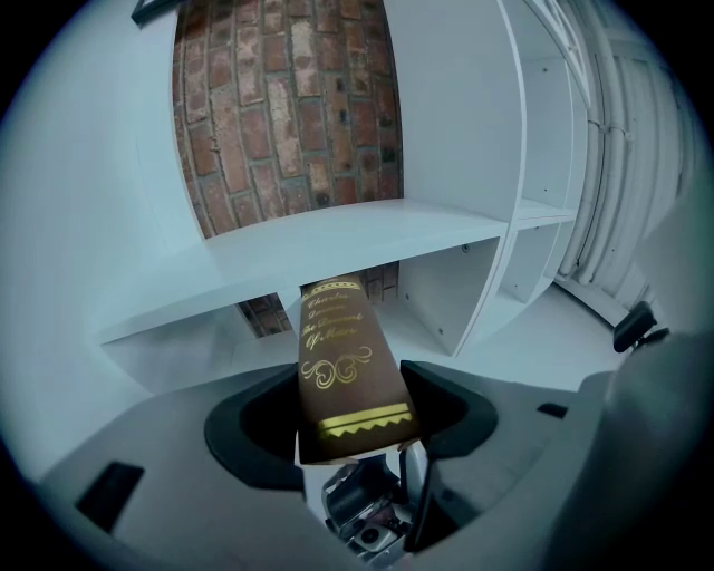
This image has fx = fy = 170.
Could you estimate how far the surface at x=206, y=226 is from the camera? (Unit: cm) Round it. around 29 cm
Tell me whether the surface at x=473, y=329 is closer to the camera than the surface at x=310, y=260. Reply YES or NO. NO
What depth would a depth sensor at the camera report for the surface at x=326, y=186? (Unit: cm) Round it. around 34 cm
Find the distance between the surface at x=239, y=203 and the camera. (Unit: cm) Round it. around 30 cm
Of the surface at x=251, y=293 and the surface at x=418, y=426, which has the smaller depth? the surface at x=418, y=426
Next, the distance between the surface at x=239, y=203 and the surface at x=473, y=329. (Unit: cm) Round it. around 52 cm
